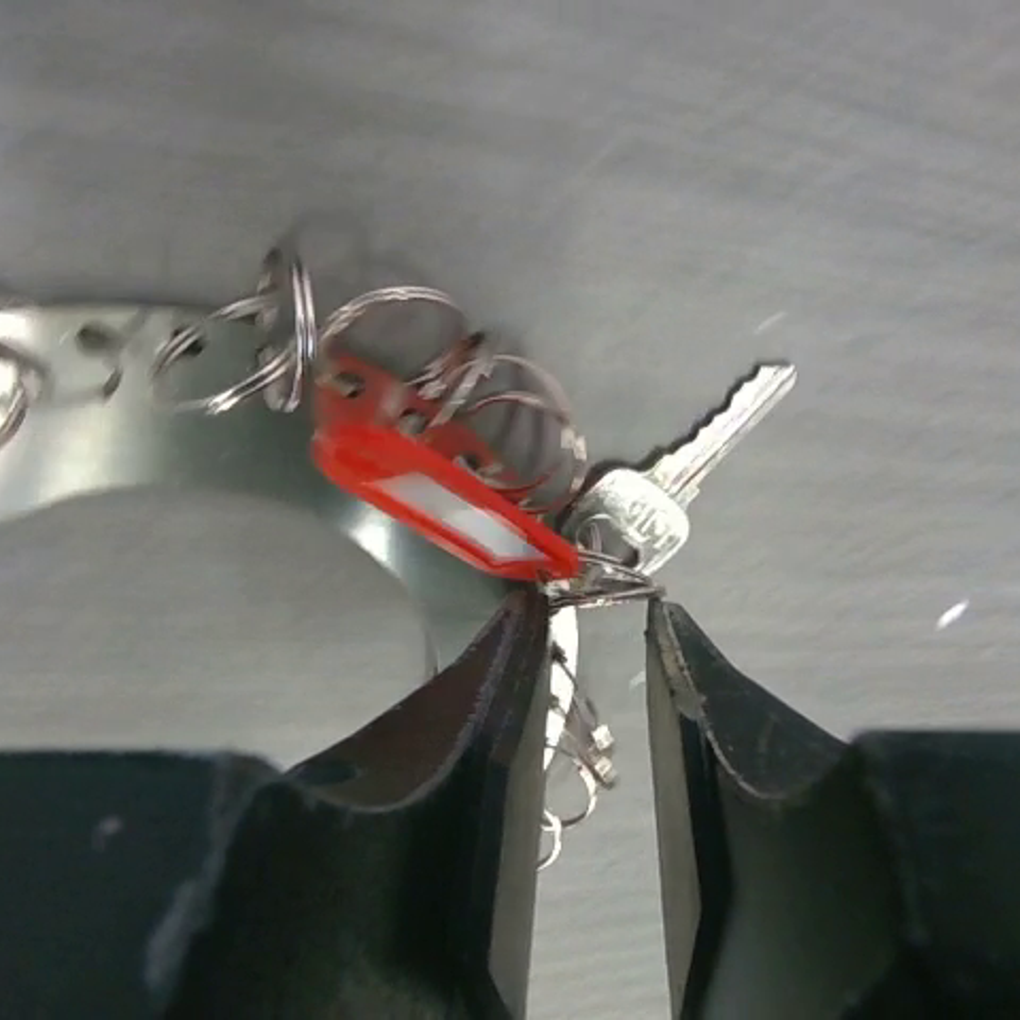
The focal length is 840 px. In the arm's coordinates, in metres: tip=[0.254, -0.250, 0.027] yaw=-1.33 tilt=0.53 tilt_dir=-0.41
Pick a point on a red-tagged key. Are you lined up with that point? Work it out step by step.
Red-tagged key: at (421, 479)
Spot straight below the gripper: (579, 591)
Error right in the image: about -0.028 m
Error up in the image: about 0.032 m
Image right, in the arm's axes = (cos(yaw), sin(yaw)) = (cos(-1.33), sin(-1.33)) = (0.238, -0.971)
Image up, in the arm's axes = (-sin(yaw), cos(yaw)) = (0.971, 0.238)
Move = error right * image right + error up * image up = -0.028 * (0.238, -0.971) + 0.032 * (0.971, 0.238) = (0.024, 0.035) m
Target = tip + move = (0.254, -0.250) + (0.024, 0.035) = (0.278, -0.215) m
Length of the move = sqrt(0.024^2 + 0.035^2) = 0.042 m
Lined up (within 0.02 m)? 0.042 >= 0.02, so no
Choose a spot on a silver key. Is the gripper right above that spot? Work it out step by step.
Silver key: at (638, 504)
Spot straight below the gripper: (579, 591)
Error right in the image: about 0.012 m
Error up in the image: about 0.015 m
Image right, in the arm's axes = (cos(yaw), sin(yaw)) = (cos(-1.33), sin(-1.33)) = (0.238, -0.971)
Image up, in the arm's axes = (-sin(yaw), cos(yaw)) = (0.971, 0.238)
Move = error right * image right + error up * image up = 0.012 * (0.238, -0.971) + 0.015 * (0.971, 0.238) = (0.017, -0.008) m
Target = tip + move = (0.254, -0.250) + (0.017, -0.008) = (0.271, -0.258) m
Length of the move = sqrt(0.017^2 + (-0.008)^2) = 0.019 m
Lined up (within 0.02 m)? 0.019 < 0.02, so yes
